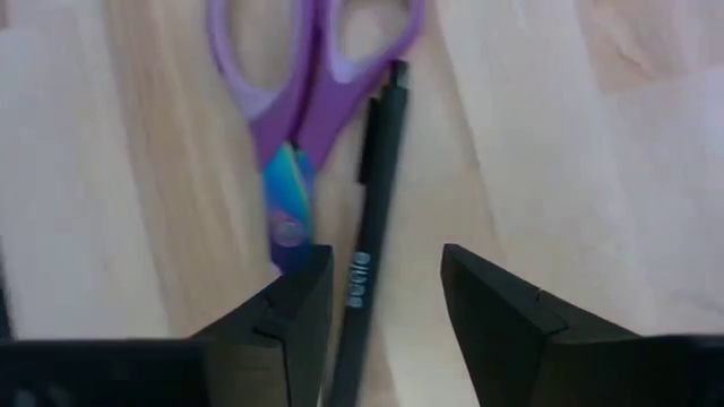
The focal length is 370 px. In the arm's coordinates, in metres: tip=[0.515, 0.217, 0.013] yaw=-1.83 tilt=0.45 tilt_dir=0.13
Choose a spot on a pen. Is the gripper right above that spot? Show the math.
Pen: pixel (364, 244)
Going straight down, the gripper lands at: (399, 258)
Gap right in the picture ≈ -0.010 m
Gap up in the picture ≈ 0.004 m
Picture right, in the arm's axes = (cos(yaw), sin(yaw)) = (cos(-1.83), sin(-1.83)) = (-0.256, -0.967)
Picture up, in the arm's axes = (-sin(yaw), cos(yaw)) = (0.967, -0.256)
Move = gap right × picture right + gap up × picture up = -0.010 × (-0.256, -0.967) + 0.004 × (0.967, -0.256) = (0.006, 0.009) m
Goal = tip + move = (0.515, 0.217) + (0.006, 0.009) = (0.521, 0.226) m
Length of the move = √(0.006² + 0.009²) = 0.011 m
Lined up (within 0.02 m)? 0.011 < 0.02, so yes
